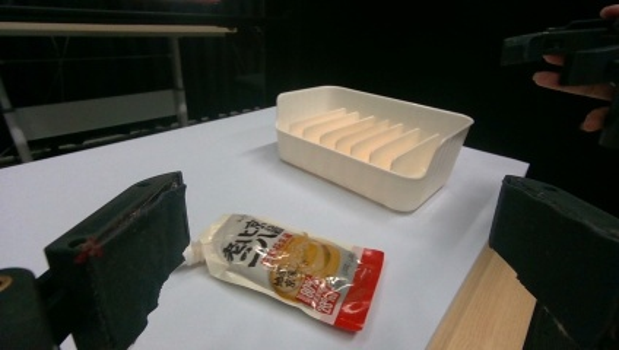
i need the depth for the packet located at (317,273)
24.5 cm
